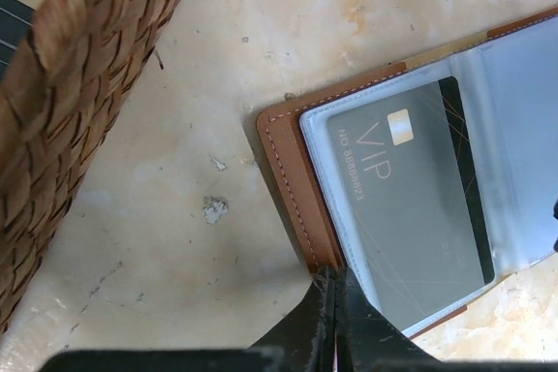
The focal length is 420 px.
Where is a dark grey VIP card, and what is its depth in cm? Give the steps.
Pixel: (399, 137)
Edges: (389, 97), (450, 304)
Apparent span = √((450 - 389)² + (304 - 97)²) = 216 px
Physical span ≈ 8.3 cm
Depth = focal length × physical span / apparent span = 420 × 8.3 / 216 = 16.1 cm
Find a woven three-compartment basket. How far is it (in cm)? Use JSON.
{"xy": [2, 201], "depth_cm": 6.0}
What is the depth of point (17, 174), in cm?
6.2
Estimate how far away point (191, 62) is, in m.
0.127
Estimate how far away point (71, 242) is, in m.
0.121
